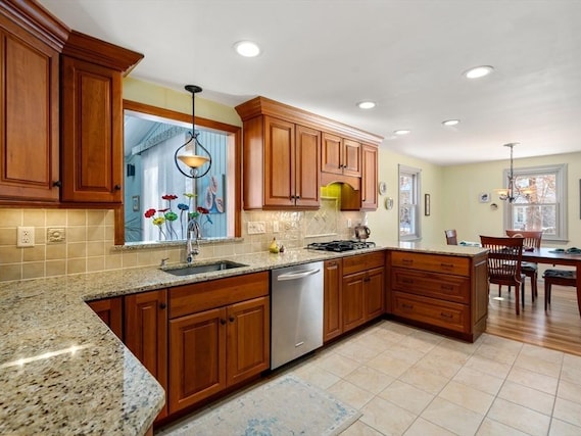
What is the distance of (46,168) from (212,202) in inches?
109

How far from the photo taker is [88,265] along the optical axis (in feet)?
7.11

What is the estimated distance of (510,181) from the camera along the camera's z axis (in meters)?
5.62

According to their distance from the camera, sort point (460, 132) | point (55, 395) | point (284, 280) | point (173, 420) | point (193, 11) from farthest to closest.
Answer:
point (460, 132) → point (284, 280) → point (173, 420) → point (193, 11) → point (55, 395)

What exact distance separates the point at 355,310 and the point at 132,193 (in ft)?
17.0

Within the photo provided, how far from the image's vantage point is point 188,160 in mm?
2372

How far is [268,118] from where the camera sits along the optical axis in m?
2.87

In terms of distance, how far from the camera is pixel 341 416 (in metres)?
1.95

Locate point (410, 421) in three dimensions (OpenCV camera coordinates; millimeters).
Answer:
(752, 1263, 1902)

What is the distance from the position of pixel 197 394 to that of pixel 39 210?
1520mm

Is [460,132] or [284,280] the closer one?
[284,280]

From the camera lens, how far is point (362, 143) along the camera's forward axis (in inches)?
155

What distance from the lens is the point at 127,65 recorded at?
6.68 ft

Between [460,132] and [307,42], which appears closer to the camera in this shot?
[307,42]

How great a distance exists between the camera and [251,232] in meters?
3.08

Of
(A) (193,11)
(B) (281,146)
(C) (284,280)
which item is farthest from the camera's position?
(B) (281,146)

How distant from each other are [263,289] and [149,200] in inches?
171

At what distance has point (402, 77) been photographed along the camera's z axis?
2.33m

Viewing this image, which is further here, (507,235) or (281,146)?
(507,235)

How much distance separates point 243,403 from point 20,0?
2.50 m

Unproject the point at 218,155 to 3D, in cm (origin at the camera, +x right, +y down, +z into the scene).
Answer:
(-100, -87, 437)

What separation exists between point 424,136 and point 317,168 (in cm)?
182

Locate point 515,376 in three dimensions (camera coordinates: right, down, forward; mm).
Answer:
(1768, 1244, 2372)
